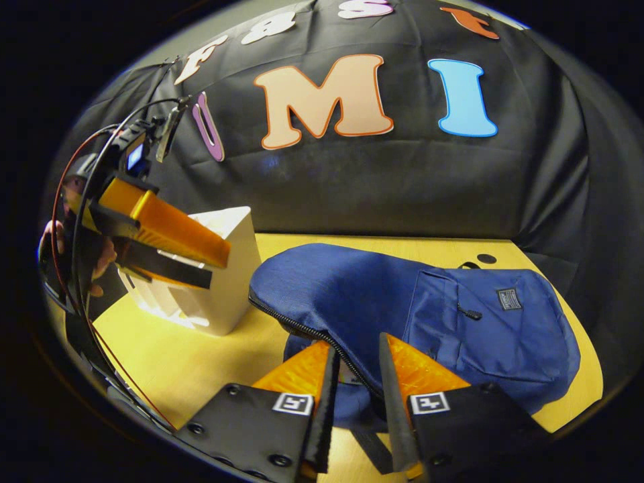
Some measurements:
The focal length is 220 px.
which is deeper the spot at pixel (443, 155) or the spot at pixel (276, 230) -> spot at pixel (276, 230)
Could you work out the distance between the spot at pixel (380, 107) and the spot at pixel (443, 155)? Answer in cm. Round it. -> 22
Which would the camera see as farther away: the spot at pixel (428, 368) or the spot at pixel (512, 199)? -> spot at pixel (512, 199)
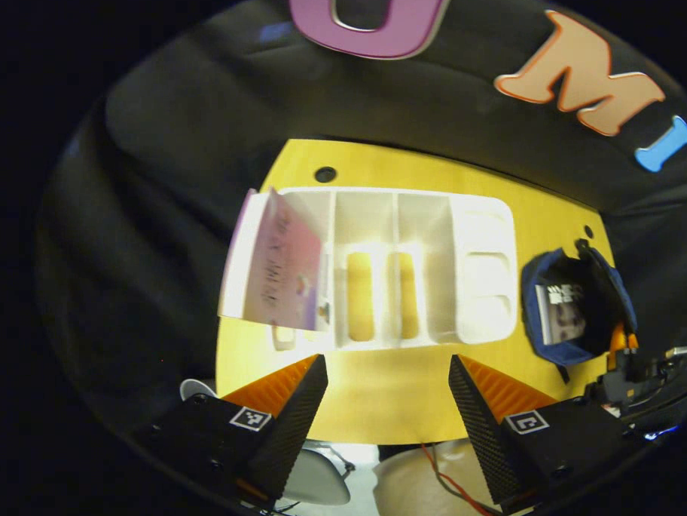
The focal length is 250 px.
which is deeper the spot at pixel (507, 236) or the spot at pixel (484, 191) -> spot at pixel (484, 191)
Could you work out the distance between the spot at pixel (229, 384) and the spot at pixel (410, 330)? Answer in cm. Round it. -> 40
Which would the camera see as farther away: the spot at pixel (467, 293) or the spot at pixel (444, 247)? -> spot at pixel (444, 247)
